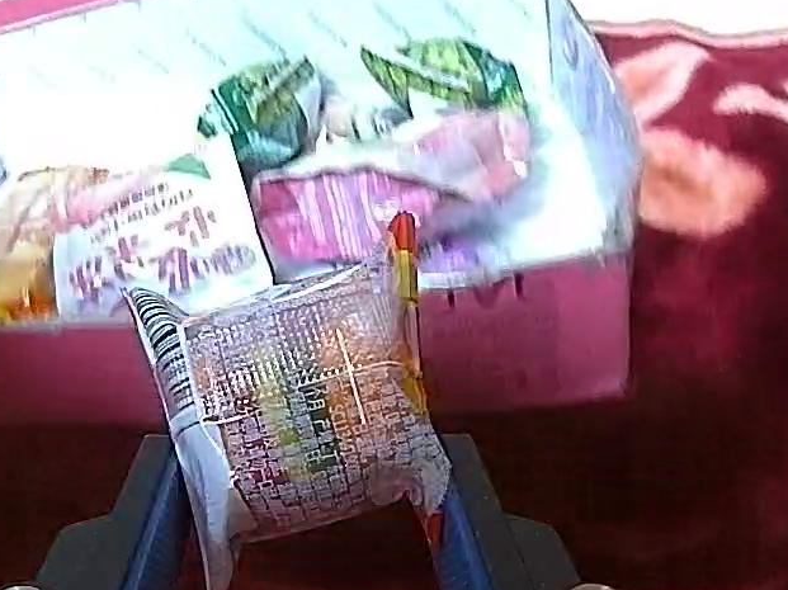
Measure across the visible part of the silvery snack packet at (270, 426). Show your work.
Actual size ≈ 3.6 cm
Edge pixels: (176, 448), (422, 392)
Size in the image = √((422 - 176)² + (448 - 392)²) = 252 px
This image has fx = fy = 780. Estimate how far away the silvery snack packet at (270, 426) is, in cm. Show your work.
Depth = focal length × actual size / size in the image = 780 × 3.6 / 252 = 11.1 cm
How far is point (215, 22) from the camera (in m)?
0.31
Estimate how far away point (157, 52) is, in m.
0.33
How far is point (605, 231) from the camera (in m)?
0.17
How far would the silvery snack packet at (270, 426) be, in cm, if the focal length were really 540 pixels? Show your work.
Depth = focal length × actual size / size in the image = 540 × 3.6 / 252 = 7.7 cm
